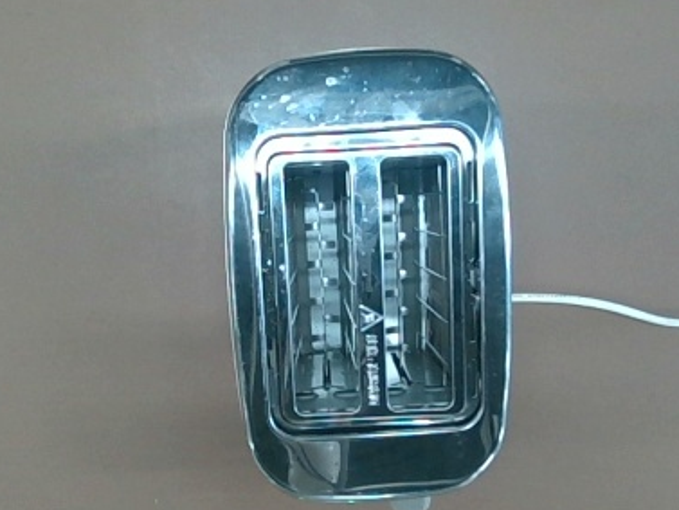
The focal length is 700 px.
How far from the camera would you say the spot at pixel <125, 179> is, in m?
0.554 metres.
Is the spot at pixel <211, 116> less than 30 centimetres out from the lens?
No.
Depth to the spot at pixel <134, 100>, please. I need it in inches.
21.7 inches.
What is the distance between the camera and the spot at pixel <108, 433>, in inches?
22.3 inches.
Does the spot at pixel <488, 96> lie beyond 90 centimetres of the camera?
No.
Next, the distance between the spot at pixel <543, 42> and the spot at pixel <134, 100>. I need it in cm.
32.3 centimetres.
